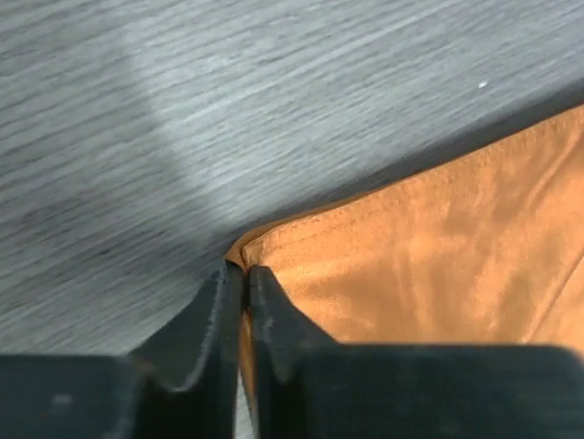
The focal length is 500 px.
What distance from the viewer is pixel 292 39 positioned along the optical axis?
0.141 metres

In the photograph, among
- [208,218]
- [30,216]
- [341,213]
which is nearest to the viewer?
[30,216]

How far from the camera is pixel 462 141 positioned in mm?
191

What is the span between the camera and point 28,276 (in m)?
0.122

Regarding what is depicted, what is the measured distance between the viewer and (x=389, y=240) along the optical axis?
0.184 m

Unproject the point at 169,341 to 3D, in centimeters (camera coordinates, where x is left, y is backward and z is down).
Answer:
(2.2, -8.6, 2.1)

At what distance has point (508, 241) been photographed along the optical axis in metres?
0.224

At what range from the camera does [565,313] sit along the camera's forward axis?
0.882ft

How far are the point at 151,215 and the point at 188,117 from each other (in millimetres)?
28

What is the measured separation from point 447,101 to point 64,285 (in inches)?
5.54

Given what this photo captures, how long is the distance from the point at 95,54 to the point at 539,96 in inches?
6.87

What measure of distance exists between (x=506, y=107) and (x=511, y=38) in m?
0.026

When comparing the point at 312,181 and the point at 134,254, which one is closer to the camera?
the point at 134,254

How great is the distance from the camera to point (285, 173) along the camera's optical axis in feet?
0.504

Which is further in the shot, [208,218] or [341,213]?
[341,213]

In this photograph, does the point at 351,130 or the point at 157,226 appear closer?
the point at 157,226

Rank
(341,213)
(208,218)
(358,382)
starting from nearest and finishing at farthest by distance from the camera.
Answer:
(358,382)
(208,218)
(341,213)

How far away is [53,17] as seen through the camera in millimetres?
108

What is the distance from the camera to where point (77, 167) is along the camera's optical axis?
12.0 centimetres

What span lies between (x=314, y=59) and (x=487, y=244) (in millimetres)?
118

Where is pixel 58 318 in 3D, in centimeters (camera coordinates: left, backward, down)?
(6.3, -12.9, 2.7)

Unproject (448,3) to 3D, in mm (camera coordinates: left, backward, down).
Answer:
(-52, -168, -72)

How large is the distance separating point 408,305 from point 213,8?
0.438ft
